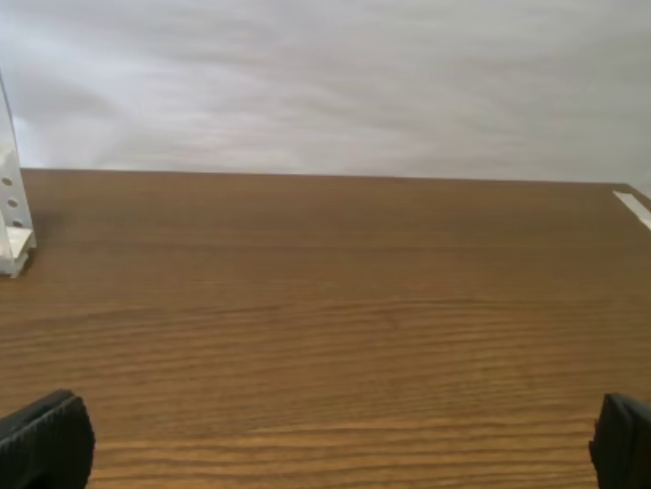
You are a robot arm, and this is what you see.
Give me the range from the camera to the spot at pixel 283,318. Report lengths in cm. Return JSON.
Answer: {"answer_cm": 40.3}
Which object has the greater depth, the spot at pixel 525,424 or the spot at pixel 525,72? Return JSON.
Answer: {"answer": "spot at pixel 525,72"}
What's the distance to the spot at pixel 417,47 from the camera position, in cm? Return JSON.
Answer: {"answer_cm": 58.8}
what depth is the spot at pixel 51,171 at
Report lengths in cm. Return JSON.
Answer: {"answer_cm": 58.7}
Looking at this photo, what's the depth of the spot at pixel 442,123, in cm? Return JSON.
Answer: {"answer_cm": 64.0}
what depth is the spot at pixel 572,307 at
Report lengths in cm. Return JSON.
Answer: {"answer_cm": 45.5}
